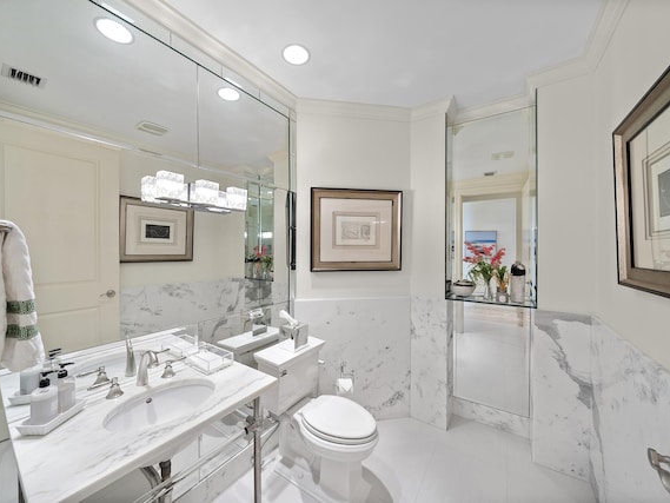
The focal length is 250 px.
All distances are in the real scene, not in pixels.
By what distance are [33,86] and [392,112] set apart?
6.29 ft

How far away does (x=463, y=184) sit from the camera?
2.04m

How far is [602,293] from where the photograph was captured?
53.7 inches

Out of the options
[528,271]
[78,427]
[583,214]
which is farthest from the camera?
[528,271]

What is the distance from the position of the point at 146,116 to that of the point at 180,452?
158cm

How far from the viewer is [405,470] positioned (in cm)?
156

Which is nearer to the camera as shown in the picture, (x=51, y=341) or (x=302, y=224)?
(x=51, y=341)

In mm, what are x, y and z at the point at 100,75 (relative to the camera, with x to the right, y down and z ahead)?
(-968, -725, 1042)

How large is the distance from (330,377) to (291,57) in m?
2.09

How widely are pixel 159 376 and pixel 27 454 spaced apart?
0.44 meters

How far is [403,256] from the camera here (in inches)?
79.3

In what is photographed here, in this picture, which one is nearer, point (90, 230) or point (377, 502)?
point (90, 230)

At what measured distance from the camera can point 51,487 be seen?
2.04ft

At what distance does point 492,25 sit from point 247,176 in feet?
4.94

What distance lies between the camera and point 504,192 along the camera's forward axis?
193 cm

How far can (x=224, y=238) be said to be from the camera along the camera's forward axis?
147 cm

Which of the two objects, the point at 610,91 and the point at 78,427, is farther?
the point at 610,91

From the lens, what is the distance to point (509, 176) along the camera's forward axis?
6.26 ft

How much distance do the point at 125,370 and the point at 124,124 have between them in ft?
3.55

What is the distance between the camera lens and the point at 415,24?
4.07ft

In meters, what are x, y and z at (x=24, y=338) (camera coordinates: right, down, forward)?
(-0.87, 0.24, 0.70)

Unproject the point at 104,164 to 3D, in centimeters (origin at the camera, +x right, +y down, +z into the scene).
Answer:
(-97, -36, 106)

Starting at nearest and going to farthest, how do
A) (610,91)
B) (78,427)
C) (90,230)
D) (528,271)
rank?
(78,427) → (90,230) → (610,91) → (528,271)
